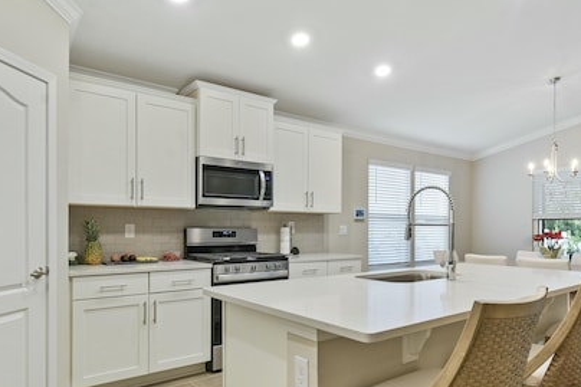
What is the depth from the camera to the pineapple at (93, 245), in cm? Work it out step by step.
Opposite edges: (93, 219), (93, 265)
Physical span across the line of sight: about 35.3 cm
Apparent span = 265 - 219 = 46 px
Focal length: about 410 px
Depth = focal length * physical span / apparent span = 410 * 35.3 / 46 = 314.6 cm
